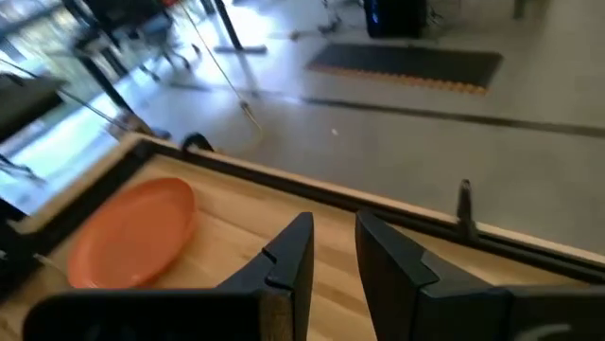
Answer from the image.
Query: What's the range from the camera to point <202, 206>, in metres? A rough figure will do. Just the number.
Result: 0.60
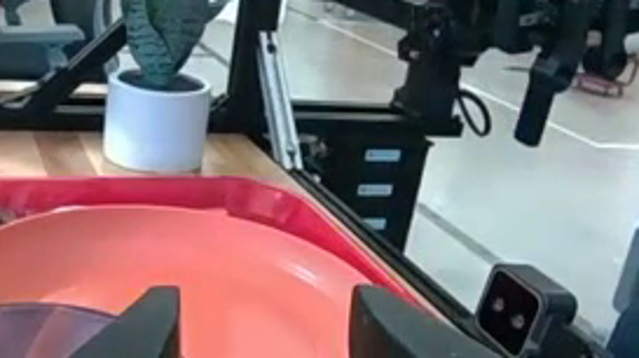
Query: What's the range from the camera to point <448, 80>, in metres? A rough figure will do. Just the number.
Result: 0.93
